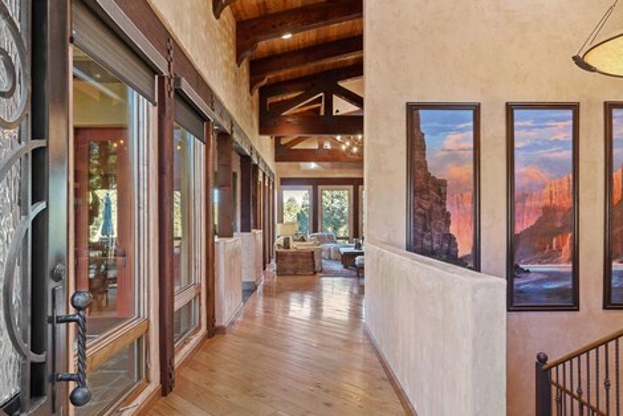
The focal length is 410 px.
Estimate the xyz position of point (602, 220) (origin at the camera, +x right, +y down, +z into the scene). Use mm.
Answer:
(3053, 133, 4316)

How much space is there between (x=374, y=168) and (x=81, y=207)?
265 cm

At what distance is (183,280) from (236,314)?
1.49 meters

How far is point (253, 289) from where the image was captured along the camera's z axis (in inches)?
267

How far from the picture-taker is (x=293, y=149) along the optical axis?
12618 mm

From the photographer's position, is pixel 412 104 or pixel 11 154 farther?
pixel 412 104

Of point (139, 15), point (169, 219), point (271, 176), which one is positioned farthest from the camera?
point (271, 176)

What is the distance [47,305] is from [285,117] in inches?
317

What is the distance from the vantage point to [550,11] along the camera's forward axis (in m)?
4.36

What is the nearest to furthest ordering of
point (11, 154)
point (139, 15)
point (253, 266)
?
1. point (11, 154)
2. point (139, 15)
3. point (253, 266)

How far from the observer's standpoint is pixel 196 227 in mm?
3959

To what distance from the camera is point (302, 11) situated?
5.44m

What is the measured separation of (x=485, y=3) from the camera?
171 inches

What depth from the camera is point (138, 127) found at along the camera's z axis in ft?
9.19

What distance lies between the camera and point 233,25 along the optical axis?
17.5 ft

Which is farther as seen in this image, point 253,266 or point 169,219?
point 253,266

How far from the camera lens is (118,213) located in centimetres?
288

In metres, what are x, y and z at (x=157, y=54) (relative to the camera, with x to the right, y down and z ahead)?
(-0.97, -0.96, 2.61)

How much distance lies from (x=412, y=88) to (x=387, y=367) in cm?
275

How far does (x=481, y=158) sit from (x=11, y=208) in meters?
4.22

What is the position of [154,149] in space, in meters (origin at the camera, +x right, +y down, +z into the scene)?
(-1.05, -0.39, 2.76)

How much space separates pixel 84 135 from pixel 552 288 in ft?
15.2

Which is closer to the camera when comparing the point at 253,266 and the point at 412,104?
the point at 412,104
